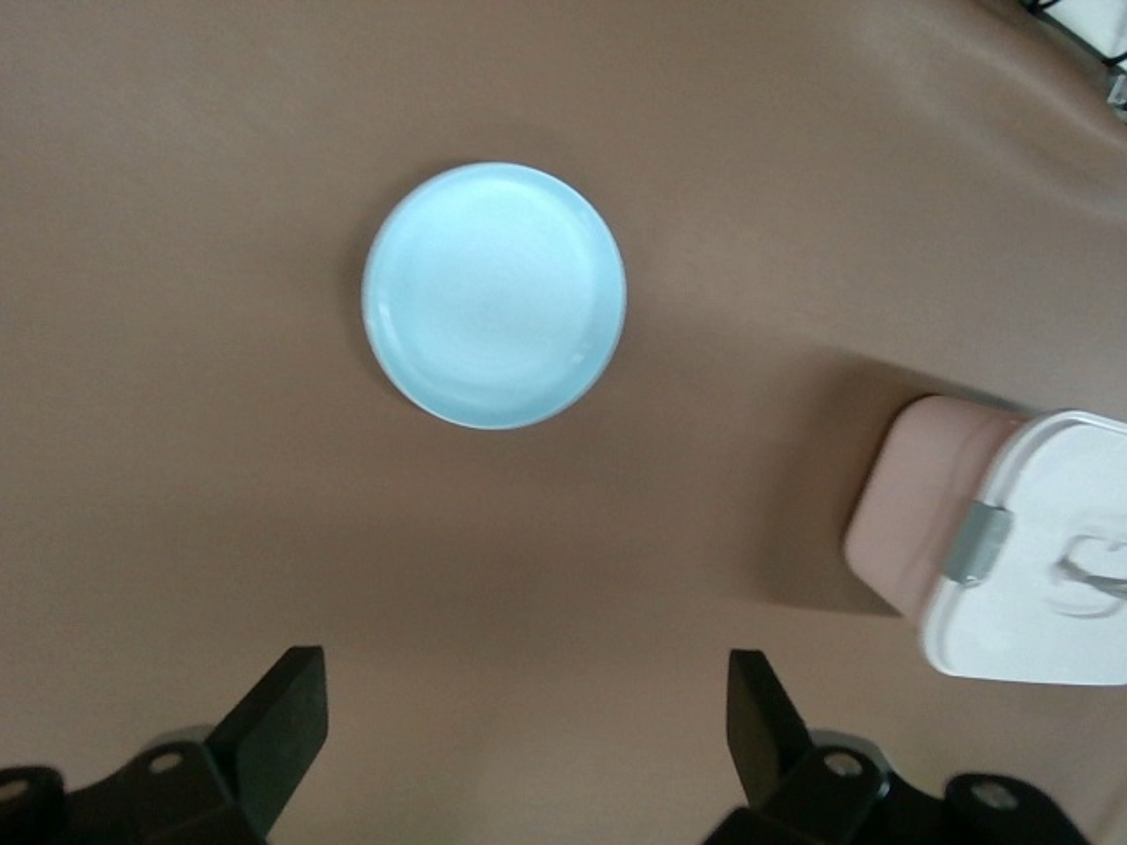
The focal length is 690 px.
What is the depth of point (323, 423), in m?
0.48
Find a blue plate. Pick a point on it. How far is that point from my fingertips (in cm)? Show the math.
Where the fingertips would meet: at (526, 688), depth ~ 16.4 cm
Blue plate: at (495, 280), depth ~ 48.9 cm
Forward = object depth - fingertip depth = 48.9 - 16.4 = 32.5 cm
Right of the fingertips ~ -4.2 cm
Down from the fingertips ~ -16.9 cm
Total distance = sqrt(forward**2 + right**2 + down**2) = sqrt(32.5**2 + (-4.2)**2 + (-16.9)**2) = 36.9 cm
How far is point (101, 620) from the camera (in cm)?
47.8
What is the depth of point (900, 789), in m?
0.10
